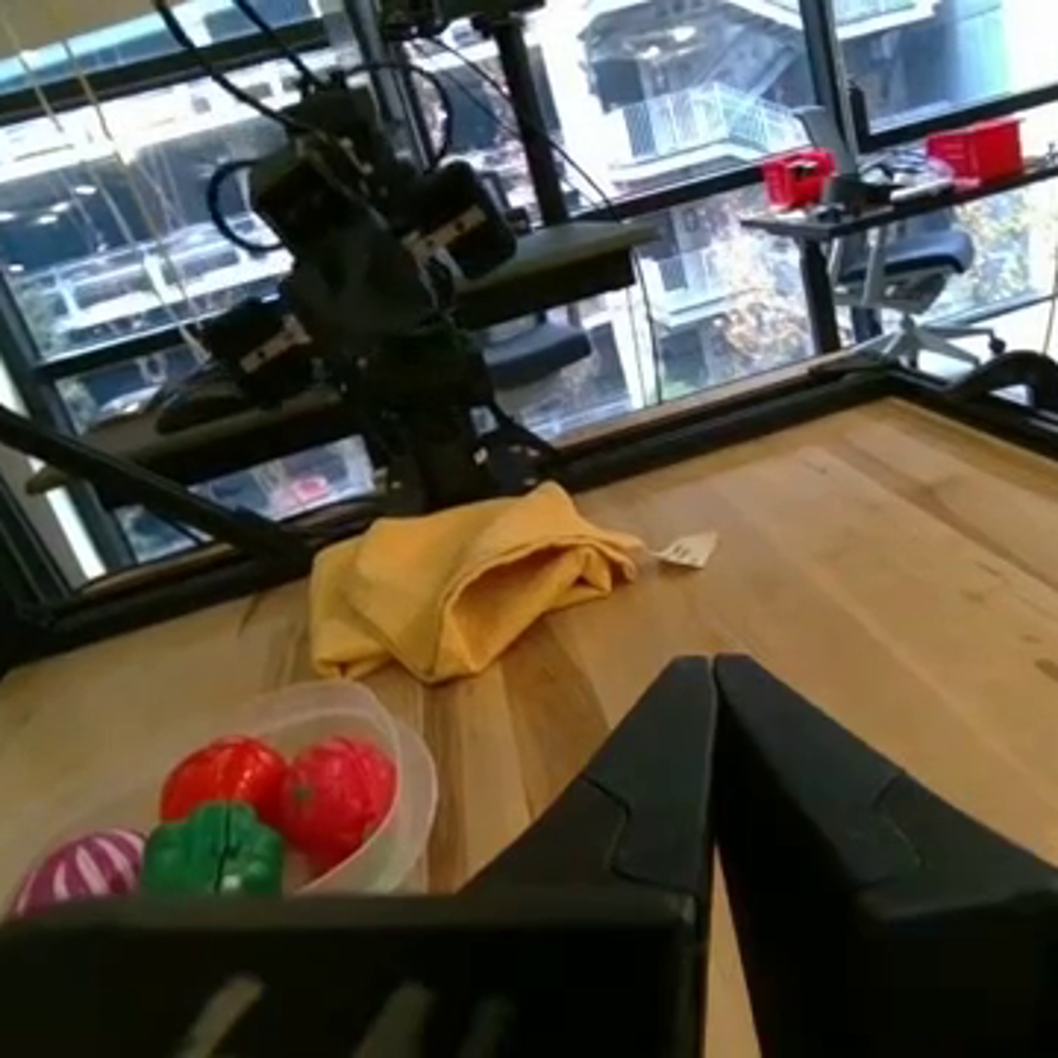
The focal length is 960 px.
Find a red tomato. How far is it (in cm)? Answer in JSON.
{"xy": [236, 768], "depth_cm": 37.7}
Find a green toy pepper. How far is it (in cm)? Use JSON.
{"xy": [216, 853], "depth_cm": 32.4}
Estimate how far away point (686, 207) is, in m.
3.43
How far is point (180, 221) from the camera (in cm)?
325.4
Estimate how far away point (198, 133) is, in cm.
318.5
